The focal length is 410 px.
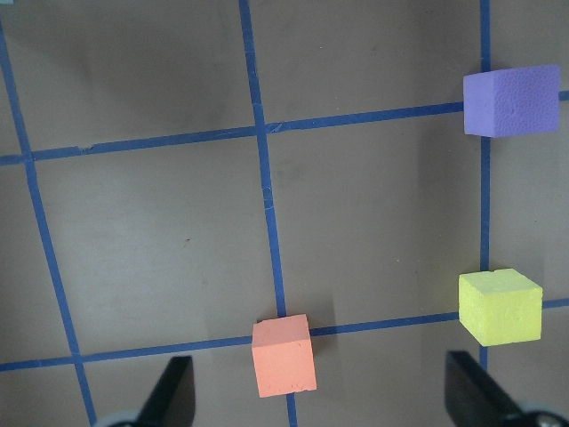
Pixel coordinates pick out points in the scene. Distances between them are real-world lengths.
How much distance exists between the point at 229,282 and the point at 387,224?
0.19m

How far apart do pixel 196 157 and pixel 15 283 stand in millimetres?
251

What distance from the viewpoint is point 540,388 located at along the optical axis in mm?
511

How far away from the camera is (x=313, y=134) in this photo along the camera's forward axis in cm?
43.1

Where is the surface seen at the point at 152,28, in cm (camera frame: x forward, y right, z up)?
(40.2, -13.5, 17.9)

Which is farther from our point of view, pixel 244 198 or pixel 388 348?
pixel 388 348

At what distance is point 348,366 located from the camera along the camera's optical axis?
495 millimetres

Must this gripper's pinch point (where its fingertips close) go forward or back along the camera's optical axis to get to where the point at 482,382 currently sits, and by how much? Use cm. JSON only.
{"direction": "back", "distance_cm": 3.9}

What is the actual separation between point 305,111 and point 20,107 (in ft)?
0.95

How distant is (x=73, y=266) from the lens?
45.6 cm

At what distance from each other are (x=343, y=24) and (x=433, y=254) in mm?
266

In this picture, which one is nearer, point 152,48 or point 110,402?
point 152,48

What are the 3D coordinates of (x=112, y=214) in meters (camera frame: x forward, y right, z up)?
(0.444, -0.192, -0.004)

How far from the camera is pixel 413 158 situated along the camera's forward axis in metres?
0.44

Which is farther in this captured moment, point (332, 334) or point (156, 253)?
point (332, 334)

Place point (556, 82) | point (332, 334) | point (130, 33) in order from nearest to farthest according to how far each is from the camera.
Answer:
point (556, 82) < point (130, 33) < point (332, 334)

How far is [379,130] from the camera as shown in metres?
0.43

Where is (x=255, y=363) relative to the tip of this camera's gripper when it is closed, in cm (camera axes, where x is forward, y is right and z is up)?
(26.4, -4.6, -9.7)

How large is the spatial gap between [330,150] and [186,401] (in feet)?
1.10

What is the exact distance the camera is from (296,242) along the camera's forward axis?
458mm

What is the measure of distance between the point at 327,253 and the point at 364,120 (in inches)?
5.89

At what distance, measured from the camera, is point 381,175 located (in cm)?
44.4

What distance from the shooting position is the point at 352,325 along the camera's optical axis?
0.48 meters

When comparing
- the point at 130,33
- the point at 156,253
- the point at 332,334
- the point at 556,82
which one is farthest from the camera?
the point at 332,334

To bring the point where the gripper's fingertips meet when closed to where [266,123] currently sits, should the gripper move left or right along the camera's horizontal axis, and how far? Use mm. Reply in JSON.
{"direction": "left", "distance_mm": 35}

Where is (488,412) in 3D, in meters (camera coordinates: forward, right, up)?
(0.114, 0.055, -0.056)

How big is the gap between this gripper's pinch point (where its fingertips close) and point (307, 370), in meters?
0.29
